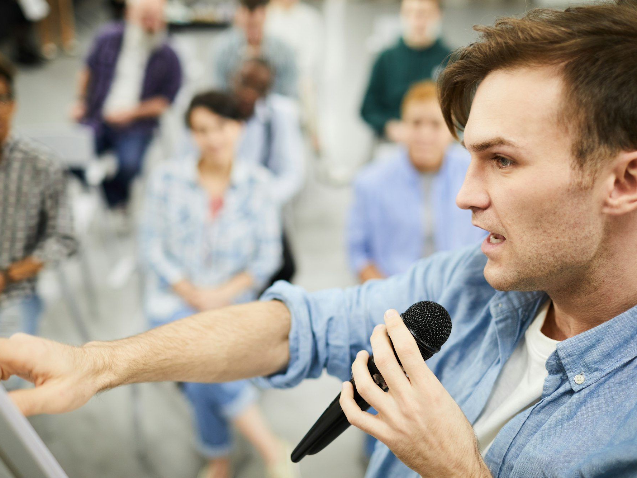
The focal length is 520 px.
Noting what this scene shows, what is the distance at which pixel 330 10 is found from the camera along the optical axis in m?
8.95

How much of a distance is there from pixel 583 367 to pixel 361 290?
0.38m

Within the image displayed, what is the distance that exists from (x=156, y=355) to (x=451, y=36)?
7.78 m

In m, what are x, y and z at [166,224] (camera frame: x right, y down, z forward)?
(-0.61, -0.06, 2.07)

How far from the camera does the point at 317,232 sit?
348 cm

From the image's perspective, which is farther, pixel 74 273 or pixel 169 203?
pixel 74 273

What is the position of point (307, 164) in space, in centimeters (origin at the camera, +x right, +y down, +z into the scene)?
(-9, -61, 428)

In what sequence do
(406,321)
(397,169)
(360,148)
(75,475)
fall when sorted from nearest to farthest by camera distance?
(406,321) → (75,475) → (397,169) → (360,148)

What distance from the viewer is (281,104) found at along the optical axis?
2890mm

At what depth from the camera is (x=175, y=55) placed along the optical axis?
10.9 ft

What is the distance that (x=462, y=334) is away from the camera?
883 mm

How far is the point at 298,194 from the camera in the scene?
3820 millimetres

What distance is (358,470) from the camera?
1823 millimetres

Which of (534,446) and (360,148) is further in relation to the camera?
(360,148)

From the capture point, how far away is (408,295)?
3.06 feet

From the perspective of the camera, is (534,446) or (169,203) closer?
(534,446)

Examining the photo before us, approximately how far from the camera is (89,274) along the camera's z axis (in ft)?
8.59

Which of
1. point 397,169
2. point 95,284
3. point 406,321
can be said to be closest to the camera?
point 406,321

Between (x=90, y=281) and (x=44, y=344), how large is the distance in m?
2.13

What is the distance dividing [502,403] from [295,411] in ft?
4.77

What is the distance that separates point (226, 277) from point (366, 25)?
698cm

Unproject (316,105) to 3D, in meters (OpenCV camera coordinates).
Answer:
(-0.02, -1.11, 4.36)

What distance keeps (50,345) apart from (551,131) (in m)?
0.69
